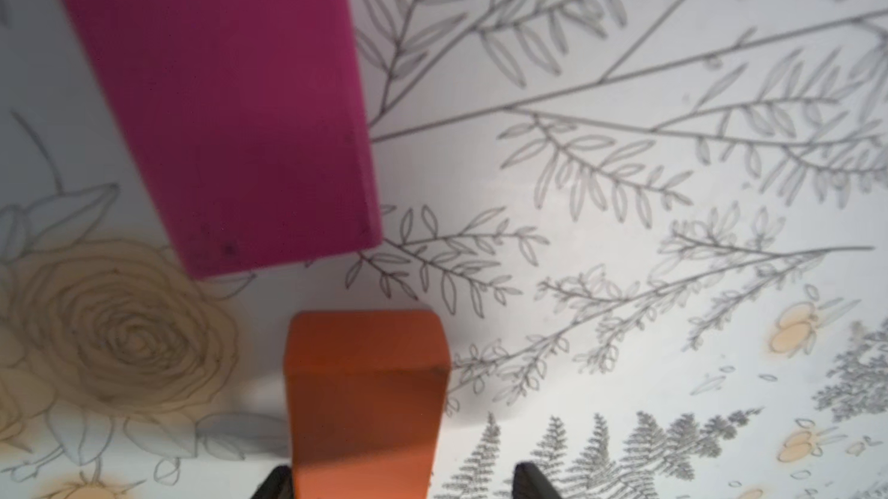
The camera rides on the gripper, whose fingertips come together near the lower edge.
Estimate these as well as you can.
[request] lateral offset of the magenta block @ x=216, y=81 from the gripper fingers? Use inches. Number only. Use signs: + is right.
[reply] -0.8
[request] What is the two-direction offset between the gripper axis and the orange block @ x=366, y=431? Use inches. Number only. Use signs: + is right and down.
[reply] [-0.3, -0.9]
[request] Could you estimate how far the orange block @ x=366, y=431 is from the camera? Use inches. Number only.
[reply] 3.2
